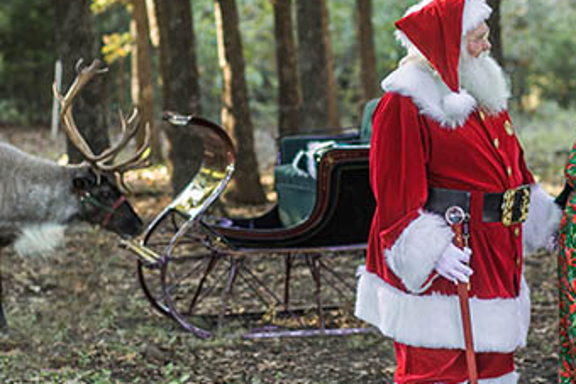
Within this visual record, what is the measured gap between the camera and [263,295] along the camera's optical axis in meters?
9.90

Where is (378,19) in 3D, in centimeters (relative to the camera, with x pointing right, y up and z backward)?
(233, 445, -2935)

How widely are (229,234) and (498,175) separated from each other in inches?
142

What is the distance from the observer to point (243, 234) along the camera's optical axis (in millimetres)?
8177

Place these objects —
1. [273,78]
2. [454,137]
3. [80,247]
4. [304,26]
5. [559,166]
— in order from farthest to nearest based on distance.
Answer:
[273,78]
[559,166]
[304,26]
[80,247]
[454,137]

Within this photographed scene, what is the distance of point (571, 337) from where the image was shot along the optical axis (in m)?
4.97

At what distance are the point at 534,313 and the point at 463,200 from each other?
445 centimetres

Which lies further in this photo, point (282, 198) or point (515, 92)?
point (515, 92)

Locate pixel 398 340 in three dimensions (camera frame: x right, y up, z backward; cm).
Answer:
(47, -63, -483)

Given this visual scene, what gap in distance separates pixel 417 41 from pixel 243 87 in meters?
9.80

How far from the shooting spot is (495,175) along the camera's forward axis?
4.82 m

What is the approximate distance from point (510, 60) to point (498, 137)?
1132 inches

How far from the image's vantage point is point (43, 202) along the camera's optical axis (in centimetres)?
828

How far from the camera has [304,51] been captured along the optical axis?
14.0 metres

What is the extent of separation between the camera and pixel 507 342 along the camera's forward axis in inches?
189

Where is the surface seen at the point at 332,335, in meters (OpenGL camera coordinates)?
(0.33, -1.05, -8.28)

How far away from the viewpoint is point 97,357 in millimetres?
7631

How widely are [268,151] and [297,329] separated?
15741 mm

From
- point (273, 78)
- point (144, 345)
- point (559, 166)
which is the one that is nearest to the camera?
point (144, 345)

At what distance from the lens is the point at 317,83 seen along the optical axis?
14.1 metres

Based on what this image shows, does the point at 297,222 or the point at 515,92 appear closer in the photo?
the point at 297,222

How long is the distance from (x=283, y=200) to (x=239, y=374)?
2.08 meters

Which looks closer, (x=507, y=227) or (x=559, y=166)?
(x=507, y=227)
